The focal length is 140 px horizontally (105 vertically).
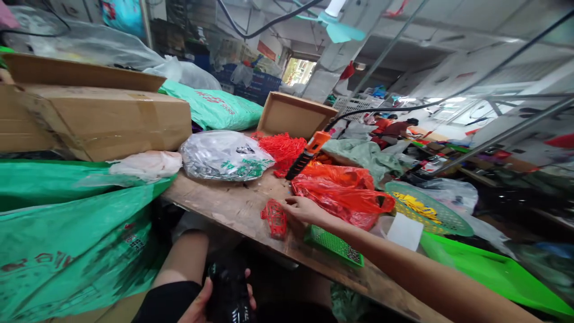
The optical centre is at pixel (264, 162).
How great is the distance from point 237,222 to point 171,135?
1.412 ft

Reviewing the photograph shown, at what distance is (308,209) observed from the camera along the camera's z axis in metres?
0.33

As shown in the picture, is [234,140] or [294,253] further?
[234,140]

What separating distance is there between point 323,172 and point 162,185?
51.7 centimetres

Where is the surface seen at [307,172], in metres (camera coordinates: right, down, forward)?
(0.170, 0.052, 0.562)

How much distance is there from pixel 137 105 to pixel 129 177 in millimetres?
256

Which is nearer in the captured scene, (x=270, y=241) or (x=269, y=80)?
(x=270, y=241)

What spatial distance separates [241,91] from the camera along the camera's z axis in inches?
95.08

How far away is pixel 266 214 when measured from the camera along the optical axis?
400mm

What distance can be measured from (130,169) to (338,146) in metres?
0.79

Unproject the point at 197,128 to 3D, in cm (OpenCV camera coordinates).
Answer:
(-29.5, -19.4, 62.0)

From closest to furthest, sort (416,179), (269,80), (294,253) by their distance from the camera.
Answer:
(294,253) < (416,179) < (269,80)

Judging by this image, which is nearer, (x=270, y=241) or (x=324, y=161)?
(x=270, y=241)

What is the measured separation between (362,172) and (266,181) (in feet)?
1.12

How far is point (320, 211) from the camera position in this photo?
0.32 metres

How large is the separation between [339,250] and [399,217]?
256 mm

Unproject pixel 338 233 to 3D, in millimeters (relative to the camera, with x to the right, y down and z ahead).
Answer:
(146, 187, 281)

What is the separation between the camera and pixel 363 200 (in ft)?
1.55

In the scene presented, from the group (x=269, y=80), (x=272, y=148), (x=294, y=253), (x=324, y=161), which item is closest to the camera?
(x=294, y=253)

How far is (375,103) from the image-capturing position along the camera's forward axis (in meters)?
4.53

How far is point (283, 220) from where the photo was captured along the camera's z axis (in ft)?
1.24

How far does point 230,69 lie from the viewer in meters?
2.24

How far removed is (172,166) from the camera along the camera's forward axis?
41.9 cm
